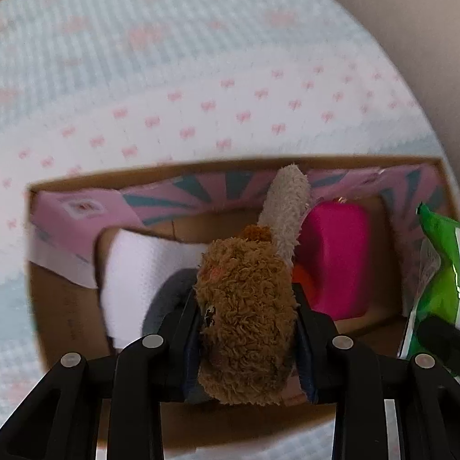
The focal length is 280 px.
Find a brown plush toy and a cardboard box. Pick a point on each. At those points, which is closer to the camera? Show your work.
Brown plush toy: at (244, 294), depth ≈ 8.8 cm
Cardboard box: at (68, 317), depth ≈ 15.7 cm
Depths: 8.8 < 15.7
Answer: brown plush toy
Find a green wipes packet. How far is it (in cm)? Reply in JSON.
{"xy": [457, 267], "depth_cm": 9.9}
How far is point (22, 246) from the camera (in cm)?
21.1
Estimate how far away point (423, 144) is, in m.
0.320
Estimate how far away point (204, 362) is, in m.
0.087
